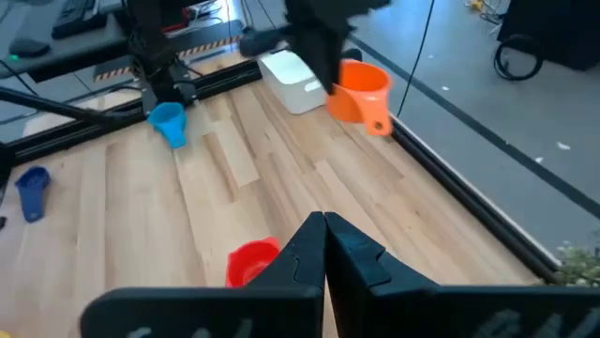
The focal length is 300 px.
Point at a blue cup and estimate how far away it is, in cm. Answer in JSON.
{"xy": [167, 117], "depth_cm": 66.8}
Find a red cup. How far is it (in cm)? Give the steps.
Pixel: (250, 258)
Edge pixels: (226, 278), (276, 238)
Apparent size = √((276 - 226)² + (278 - 238)²) = 64 px
Actual size ≈ 8.0 cm
Distance from the camera = focal length · actual size / apparent size = 300 · 8.0 / 64 = 37.5 cm
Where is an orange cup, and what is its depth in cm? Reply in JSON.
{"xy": [357, 102], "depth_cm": 35.6}
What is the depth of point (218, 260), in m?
0.444
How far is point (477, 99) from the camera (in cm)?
187.1
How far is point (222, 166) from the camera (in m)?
0.572
